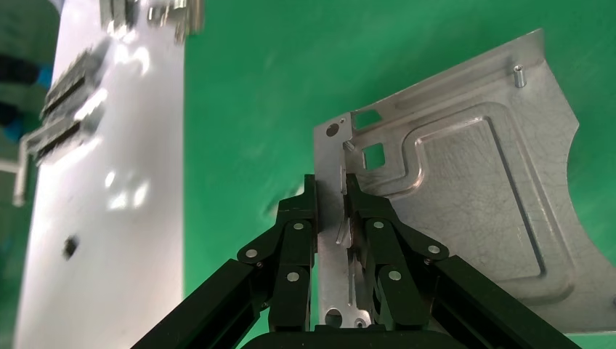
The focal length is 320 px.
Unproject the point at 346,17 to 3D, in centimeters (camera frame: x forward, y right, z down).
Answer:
(23.8, 2.9, -12.2)

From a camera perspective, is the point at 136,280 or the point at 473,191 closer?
the point at 473,191

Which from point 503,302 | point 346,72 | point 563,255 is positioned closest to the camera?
point 503,302

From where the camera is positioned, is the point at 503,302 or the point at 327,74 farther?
the point at 327,74

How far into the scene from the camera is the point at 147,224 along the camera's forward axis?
15.17 inches

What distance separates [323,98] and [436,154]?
10.4 centimetres

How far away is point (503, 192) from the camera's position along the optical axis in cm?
13.7

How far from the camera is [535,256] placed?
12.5 cm

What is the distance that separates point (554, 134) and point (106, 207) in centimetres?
48.2

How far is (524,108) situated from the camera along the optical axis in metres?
0.142

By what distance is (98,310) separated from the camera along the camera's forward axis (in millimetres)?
396

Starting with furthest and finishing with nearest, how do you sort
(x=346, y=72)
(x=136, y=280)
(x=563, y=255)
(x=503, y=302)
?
(x=136, y=280) > (x=346, y=72) > (x=563, y=255) > (x=503, y=302)

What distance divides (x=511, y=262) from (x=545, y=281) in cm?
1.2

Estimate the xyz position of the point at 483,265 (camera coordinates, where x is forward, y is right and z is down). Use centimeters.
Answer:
(13.4, 7.4, 3.7)

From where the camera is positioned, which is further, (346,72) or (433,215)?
(346,72)

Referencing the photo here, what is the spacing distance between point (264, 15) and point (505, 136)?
0.226m

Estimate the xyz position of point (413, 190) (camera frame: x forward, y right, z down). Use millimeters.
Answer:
(157, 52, 6)

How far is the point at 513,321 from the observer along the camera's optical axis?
0.080 metres

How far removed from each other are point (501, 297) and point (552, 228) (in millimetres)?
59

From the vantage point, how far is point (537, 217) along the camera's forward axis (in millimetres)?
128

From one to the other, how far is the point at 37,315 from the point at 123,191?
0.237 meters

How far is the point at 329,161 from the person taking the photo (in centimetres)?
16.6

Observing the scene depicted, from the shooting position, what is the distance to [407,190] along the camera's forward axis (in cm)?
15.9
